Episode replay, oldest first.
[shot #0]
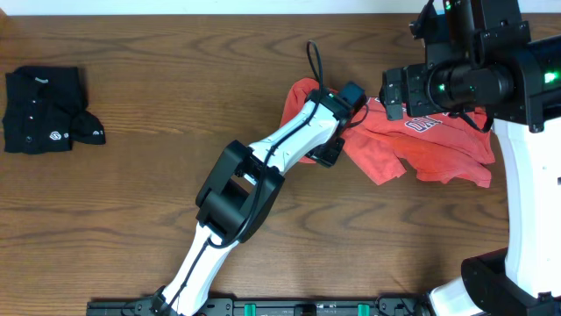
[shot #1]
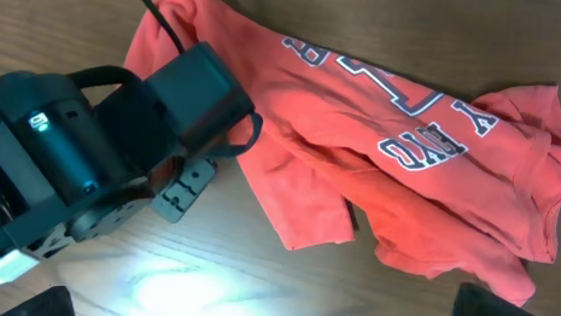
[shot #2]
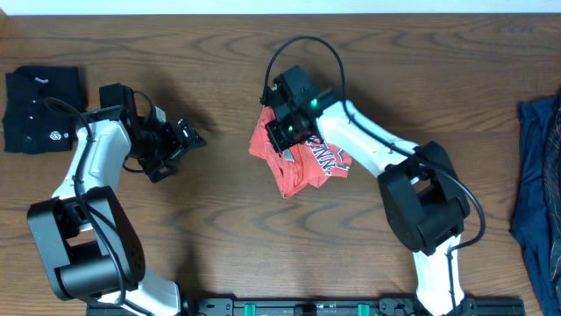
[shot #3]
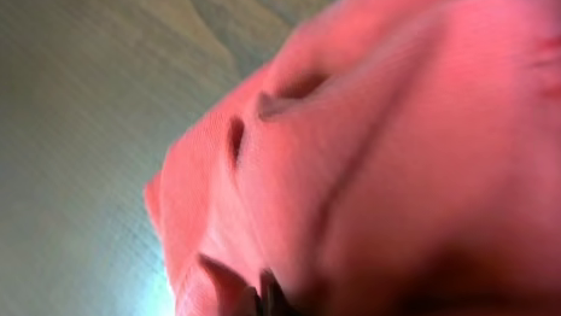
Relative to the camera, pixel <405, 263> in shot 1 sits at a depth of 0.418 metres.
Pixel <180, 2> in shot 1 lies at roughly 0.421 metres from the camera.
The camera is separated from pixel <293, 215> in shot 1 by 0.423 metres.
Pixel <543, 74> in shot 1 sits 0.449 metres from the camera.
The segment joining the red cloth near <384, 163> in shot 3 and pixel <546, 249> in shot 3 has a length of 0.050 metres.
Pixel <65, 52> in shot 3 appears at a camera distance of 0.161 metres.
